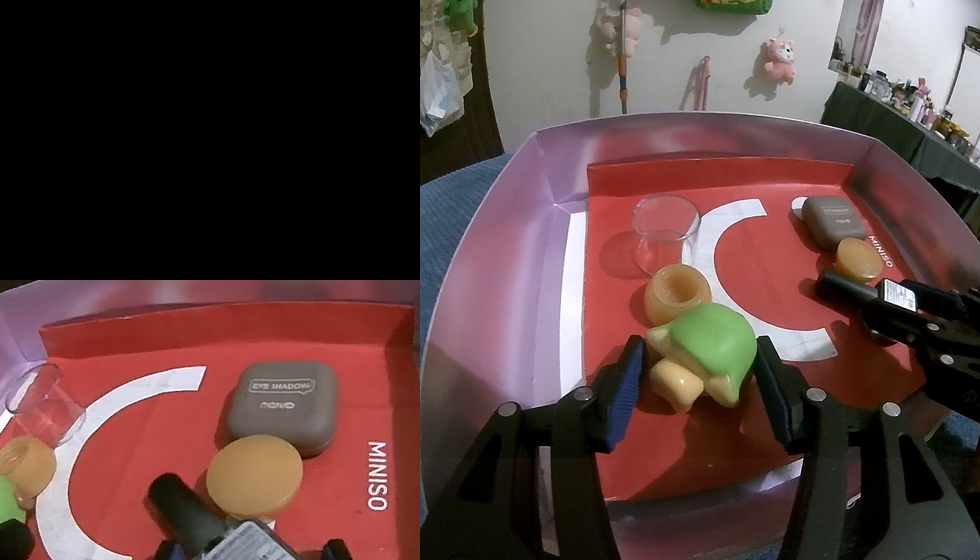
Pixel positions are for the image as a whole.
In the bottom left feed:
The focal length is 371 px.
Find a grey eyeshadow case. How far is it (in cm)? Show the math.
Pixel: (283, 409)
Edges: (232, 392), (336, 415)
Span in pixels = sqrt((336 - 232)**2 + (415 - 392)**2) = 107 px
True span ~ 4.9 cm
Depth = focal length * true span / span in pixels = 371 * 4.9 / 107 = 17.0 cm
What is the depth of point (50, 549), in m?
0.148
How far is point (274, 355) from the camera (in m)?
0.206
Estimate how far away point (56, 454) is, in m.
0.188
